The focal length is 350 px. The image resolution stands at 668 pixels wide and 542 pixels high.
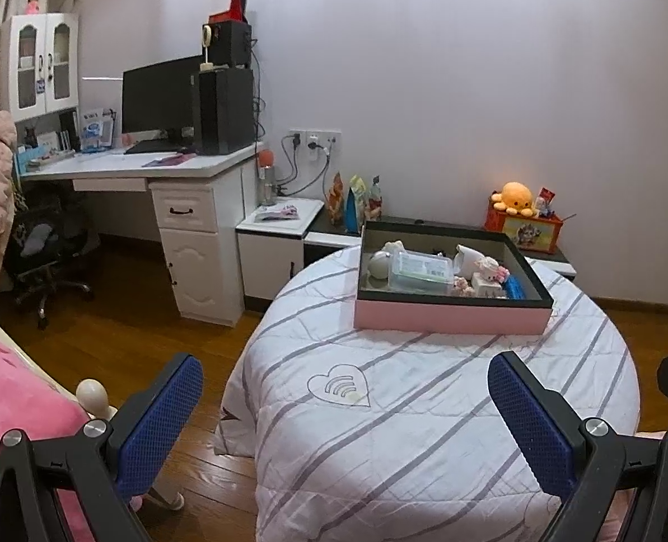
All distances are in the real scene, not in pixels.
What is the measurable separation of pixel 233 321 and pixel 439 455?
1366 millimetres

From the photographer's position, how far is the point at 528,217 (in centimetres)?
130.3

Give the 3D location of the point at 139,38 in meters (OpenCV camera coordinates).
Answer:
(-1.150, -1.328, 1.427)

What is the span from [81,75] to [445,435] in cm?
268.8

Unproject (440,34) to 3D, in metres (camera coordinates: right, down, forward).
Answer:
(0.466, -1.035, 1.201)

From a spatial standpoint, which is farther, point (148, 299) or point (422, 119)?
point (148, 299)

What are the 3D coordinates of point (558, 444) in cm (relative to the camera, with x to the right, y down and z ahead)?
(5.4, 4.3, 6.3)

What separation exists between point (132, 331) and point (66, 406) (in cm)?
112.7

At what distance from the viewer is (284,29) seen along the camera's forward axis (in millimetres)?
1315

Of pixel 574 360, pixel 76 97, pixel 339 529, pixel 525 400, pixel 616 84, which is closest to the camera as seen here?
pixel 525 400

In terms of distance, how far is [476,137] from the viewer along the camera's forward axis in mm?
1400

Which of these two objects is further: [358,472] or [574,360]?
[574,360]

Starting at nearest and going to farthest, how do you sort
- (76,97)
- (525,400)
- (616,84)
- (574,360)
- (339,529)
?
(525,400) → (339,529) → (574,360) → (616,84) → (76,97)

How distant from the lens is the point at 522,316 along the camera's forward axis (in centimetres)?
42.8

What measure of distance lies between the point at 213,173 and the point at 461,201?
1126 millimetres

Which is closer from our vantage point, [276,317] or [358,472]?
[358,472]

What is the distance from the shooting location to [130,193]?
6.412 feet

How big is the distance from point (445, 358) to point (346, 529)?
236 millimetres

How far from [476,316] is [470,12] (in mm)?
1435

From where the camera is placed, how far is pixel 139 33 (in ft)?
4.625

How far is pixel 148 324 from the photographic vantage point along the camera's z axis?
1.489 metres

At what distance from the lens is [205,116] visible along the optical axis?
125.6 centimetres

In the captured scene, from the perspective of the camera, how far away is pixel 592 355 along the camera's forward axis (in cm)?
38.5
